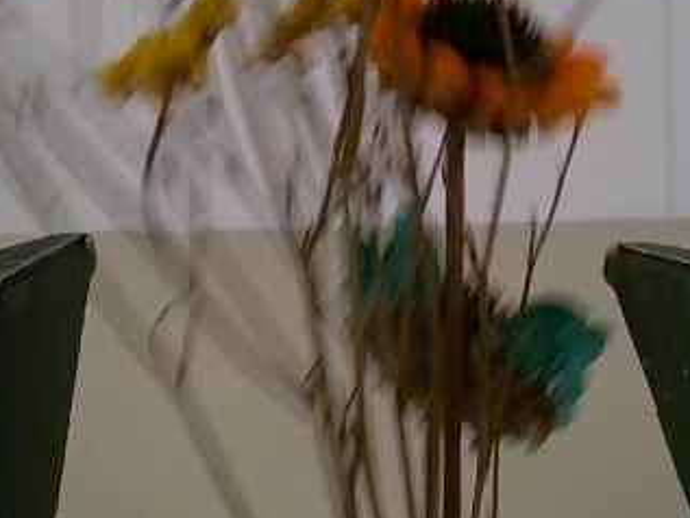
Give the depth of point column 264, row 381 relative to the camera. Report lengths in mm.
roughly 490 millimeters
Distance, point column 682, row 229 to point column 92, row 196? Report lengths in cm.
roughly 46.1 centimeters
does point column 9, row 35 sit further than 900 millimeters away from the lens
no
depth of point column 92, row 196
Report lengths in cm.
roughly 72.1 centimeters
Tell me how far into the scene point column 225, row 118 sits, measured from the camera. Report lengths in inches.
roughly 26.0 inches
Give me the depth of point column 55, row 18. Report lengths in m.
roughly 0.658 meters
